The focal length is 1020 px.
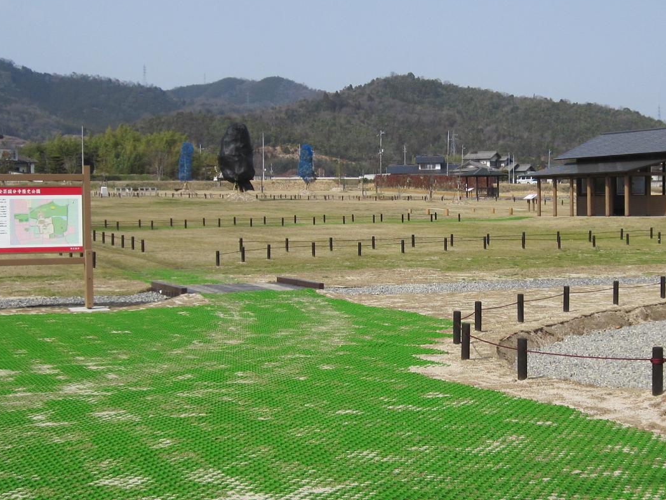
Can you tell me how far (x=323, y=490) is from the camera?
305 inches

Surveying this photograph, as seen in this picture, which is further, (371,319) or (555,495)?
(371,319)

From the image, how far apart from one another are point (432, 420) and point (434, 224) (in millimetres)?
43582

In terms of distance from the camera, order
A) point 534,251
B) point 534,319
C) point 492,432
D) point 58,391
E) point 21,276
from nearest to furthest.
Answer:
point 492,432
point 58,391
point 534,319
point 21,276
point 534,251

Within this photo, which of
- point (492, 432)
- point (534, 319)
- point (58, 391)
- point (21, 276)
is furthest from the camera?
point (21, 276)

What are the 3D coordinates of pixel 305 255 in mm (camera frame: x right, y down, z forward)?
(-930, 179, 34741)

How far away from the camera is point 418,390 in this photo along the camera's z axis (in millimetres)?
11563

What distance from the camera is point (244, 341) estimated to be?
51.7 ft

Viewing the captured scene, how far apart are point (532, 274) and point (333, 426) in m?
19.0

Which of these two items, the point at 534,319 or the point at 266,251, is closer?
the point at 534,319

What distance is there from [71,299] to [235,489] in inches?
619

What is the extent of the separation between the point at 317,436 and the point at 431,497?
2.17m

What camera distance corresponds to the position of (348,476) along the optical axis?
8085 millimetres

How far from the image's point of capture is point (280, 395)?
37.5 feet

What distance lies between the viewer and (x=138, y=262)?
110 feet

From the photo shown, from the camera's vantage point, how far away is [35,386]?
485 inches

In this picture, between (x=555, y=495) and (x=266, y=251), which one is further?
(x=266, y=251)

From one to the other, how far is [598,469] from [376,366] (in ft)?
17.5

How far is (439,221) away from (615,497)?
49.2 meters

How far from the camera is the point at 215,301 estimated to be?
70.6ft

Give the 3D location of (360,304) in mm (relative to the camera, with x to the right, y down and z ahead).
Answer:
(578, 1120, 20802)

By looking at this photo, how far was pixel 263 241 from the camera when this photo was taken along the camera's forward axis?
137 feet

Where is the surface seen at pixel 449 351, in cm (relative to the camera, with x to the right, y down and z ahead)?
(167, 146, 1447)
